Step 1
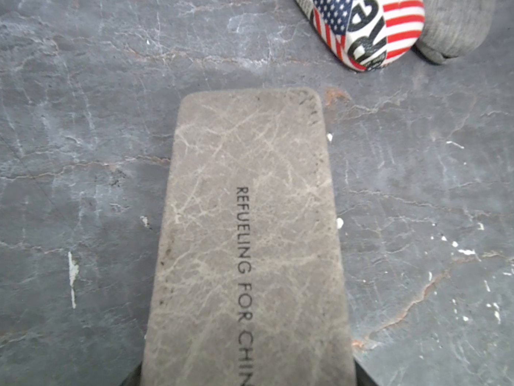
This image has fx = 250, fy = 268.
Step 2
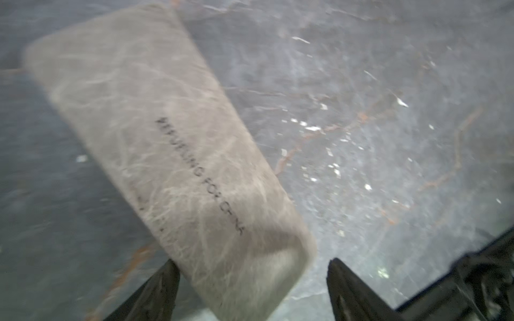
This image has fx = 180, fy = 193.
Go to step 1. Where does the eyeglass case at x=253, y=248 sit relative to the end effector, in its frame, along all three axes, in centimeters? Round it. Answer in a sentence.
You'd move 0 cm right, 4 cm up and 1 cm forward.
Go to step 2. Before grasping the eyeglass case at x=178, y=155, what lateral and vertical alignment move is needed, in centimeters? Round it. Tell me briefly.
Just 4 cm left and 5 cm up.
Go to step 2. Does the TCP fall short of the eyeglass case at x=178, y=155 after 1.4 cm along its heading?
yep
